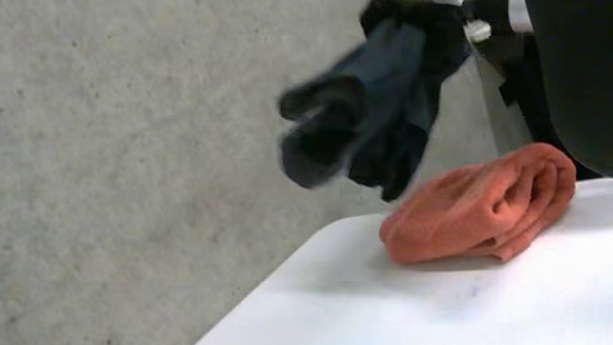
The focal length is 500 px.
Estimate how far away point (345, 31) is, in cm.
116.0
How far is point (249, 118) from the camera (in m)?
0.880
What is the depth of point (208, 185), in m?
0.781
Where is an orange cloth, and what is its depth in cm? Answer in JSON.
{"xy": [479, 205], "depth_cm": 53.3}
